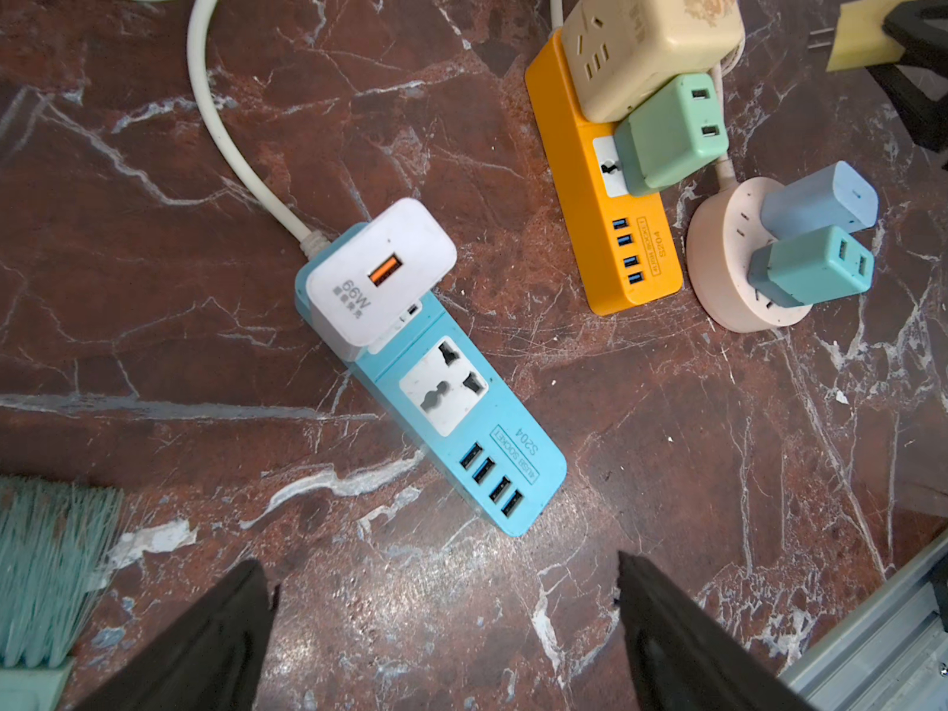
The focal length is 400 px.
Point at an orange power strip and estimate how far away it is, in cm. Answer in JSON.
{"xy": [608, 215], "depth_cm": 23.2}
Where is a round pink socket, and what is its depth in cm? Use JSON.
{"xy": [718, 270], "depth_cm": 26.9}
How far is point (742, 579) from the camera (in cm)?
28.2
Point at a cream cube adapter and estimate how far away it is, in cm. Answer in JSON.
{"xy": [644, 50], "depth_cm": 18.5}
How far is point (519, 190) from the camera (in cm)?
25.0
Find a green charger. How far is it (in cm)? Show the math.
Location: (669, 131)
Edges: (649, 98), (692, 173)
Span in pixels = √((692 − 649)² + (173 − 98)²) = 86 px
Real span ≈ 4.4 cm
Distance from the camera = focal length × real span / span in pixels = 400 × 4.4 / 86 = 20.5 cm
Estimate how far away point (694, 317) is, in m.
0.289
